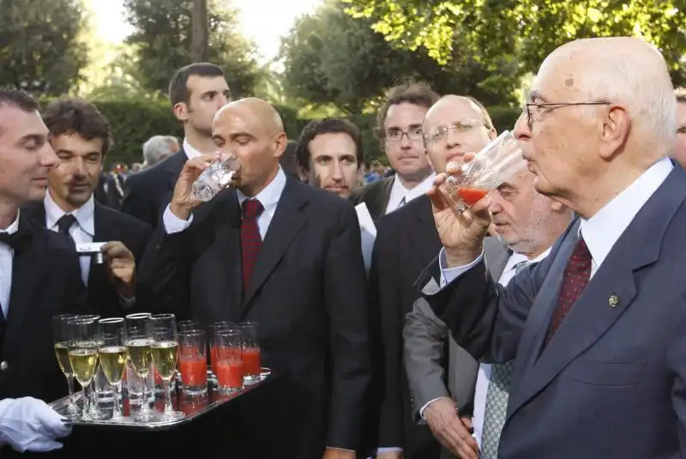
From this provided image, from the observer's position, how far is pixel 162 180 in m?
5.53

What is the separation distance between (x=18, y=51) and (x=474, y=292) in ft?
142

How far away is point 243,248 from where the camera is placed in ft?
13.2

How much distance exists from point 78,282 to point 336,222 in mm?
1273

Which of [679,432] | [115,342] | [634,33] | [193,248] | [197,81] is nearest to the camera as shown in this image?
[679,432]

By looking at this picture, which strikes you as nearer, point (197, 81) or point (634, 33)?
point (197, 81)

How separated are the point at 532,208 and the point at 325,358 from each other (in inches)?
55.1

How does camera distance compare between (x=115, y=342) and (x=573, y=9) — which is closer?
(x=115, y=342)

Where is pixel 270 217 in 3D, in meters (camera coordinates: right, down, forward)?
(-0.37, -0.06, 4.09)

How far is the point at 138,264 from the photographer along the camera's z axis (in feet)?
14.7

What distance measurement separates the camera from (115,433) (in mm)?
3795

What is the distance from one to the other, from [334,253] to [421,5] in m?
18.8

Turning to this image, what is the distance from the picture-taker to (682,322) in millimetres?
1985

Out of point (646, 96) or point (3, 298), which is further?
point (3, 298)

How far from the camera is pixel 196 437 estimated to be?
13.1ft

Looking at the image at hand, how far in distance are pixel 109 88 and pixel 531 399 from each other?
145 ft

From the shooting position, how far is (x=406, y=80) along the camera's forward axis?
667 centimetres

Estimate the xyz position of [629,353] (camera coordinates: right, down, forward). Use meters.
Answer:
(0.72, 0.31, 2.04)

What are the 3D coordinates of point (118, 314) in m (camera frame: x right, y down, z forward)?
(-1.21, 0.46, 4.36)

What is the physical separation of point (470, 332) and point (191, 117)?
4.41 meters

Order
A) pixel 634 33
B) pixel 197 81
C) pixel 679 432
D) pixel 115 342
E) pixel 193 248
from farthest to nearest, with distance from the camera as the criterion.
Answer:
pixel 634 33
pixel 197 81
pixel 193 248
pixel 115 342
pixel 679 432

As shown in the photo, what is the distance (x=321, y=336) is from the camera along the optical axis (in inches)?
158

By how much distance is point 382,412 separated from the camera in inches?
163
